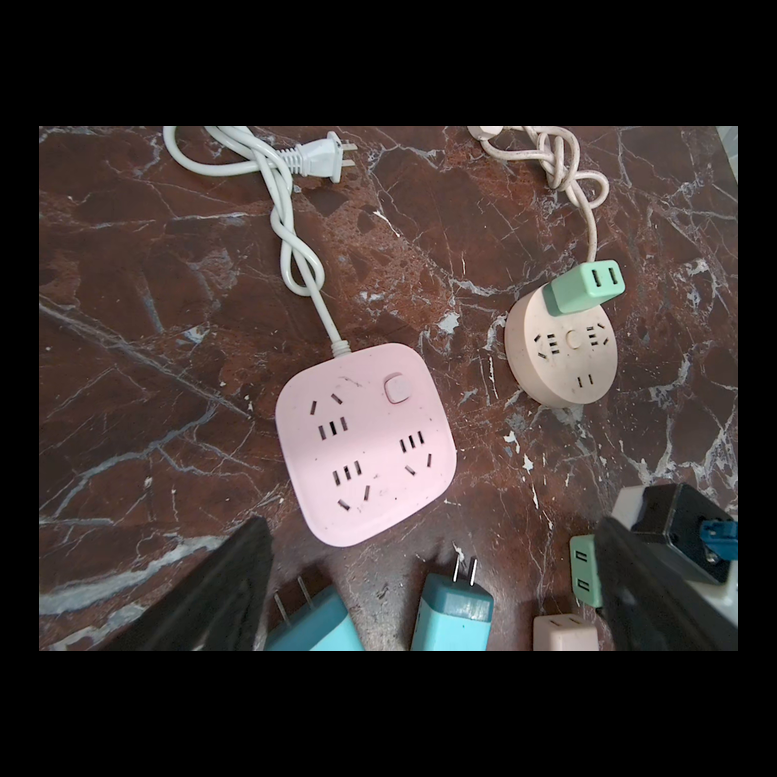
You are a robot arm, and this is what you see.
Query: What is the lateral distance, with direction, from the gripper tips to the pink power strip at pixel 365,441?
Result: 39 mm left.
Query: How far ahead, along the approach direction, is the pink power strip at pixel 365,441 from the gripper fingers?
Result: 98 mm.
